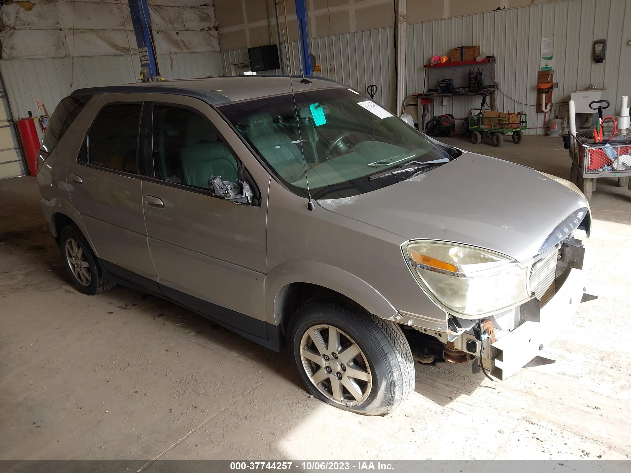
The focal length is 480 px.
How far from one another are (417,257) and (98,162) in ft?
8.05

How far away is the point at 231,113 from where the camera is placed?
2.61 meters

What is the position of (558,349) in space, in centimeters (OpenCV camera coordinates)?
(148, 69, 293)

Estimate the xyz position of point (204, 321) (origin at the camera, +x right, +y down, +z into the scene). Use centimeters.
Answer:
(-83, 64, 361)

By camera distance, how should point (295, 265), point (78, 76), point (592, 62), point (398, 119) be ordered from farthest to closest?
point (78, 76) → point (592, 62) → point (398, 119) → point (295, 265)

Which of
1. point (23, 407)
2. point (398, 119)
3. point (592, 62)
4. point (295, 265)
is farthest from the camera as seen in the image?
point (592, 62)

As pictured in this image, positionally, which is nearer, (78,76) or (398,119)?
(398,119)

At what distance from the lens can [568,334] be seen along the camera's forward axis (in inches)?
121

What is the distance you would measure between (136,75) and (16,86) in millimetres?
3453

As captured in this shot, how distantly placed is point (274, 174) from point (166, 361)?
5.10 feet

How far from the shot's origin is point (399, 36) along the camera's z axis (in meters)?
12.0

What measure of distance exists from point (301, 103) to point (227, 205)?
0.81 m

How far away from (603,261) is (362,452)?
301cm

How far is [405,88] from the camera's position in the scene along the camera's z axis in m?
12.7

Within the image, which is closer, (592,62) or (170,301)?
(170,301)

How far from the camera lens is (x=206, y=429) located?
99.0 inches

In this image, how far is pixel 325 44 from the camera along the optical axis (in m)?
13.7

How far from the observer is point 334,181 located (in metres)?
2.46

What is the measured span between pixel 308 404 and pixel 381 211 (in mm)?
1163

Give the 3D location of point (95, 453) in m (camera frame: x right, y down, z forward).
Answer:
(-1.11, 1.09, 2.42)

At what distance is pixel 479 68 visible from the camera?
36.8ft

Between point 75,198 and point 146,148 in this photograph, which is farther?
point 75,198

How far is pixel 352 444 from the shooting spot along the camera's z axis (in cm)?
232
